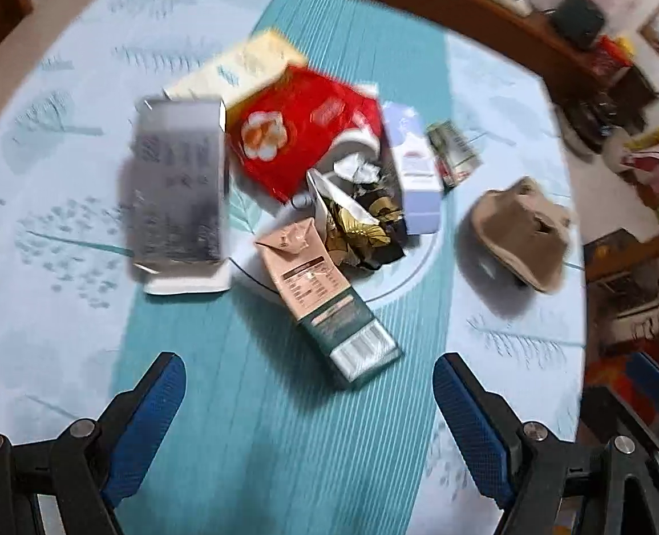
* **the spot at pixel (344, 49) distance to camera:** 32.5cm
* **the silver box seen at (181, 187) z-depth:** 20.3cm
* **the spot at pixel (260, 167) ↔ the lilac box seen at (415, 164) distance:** 11.4cm
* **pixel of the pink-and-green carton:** (326, 303)
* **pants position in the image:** pants not visible
